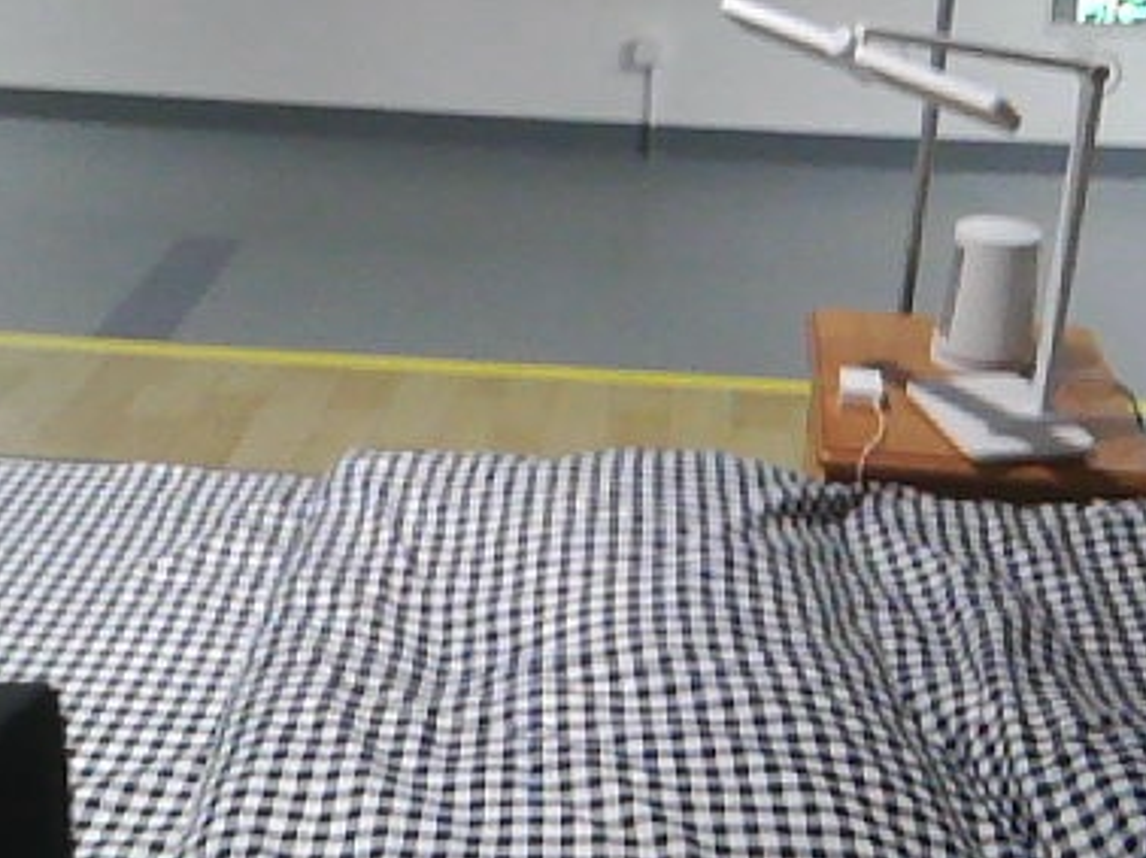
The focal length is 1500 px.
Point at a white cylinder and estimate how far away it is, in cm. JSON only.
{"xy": [986, 335], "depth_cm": 194.1}
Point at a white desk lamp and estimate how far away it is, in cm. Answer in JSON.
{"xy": [992, 413], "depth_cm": 182.0}
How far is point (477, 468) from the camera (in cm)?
149.1
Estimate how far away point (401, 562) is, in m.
1.362
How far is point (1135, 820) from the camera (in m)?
0.997
